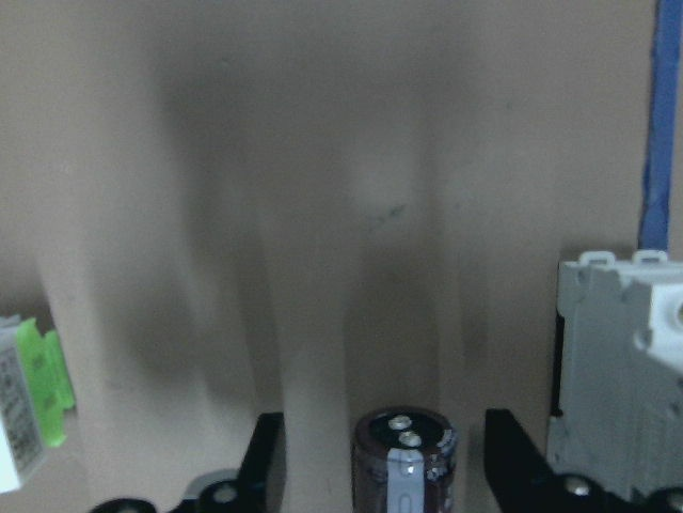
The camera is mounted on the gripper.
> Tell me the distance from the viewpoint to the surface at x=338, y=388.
16.4 centimetres
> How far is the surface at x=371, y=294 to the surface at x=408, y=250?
1.8 centimetres
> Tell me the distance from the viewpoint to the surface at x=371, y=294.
15.9 centimetres
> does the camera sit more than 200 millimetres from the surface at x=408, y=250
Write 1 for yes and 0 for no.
0
